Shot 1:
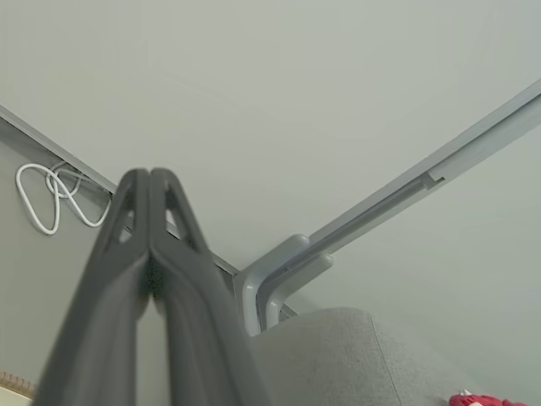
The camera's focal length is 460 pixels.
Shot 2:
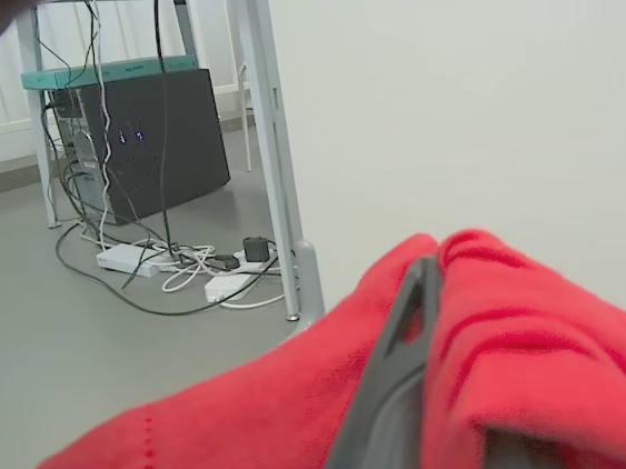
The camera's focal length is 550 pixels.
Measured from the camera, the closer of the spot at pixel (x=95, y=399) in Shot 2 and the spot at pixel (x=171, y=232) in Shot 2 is the spot at pixel (x=95, y=399) in Shot 2.
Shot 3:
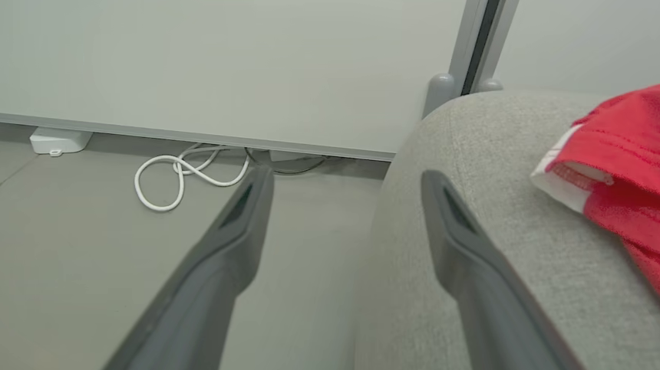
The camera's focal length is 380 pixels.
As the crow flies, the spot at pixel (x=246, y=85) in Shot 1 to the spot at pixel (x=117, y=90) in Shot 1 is 22 cm.
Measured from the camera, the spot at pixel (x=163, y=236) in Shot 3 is 61 cm away.
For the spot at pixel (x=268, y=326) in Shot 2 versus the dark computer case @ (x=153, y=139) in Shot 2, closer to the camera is the spot at pixel (x=268, y=326) in Shot 2.
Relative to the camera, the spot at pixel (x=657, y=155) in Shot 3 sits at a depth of 14 cm.
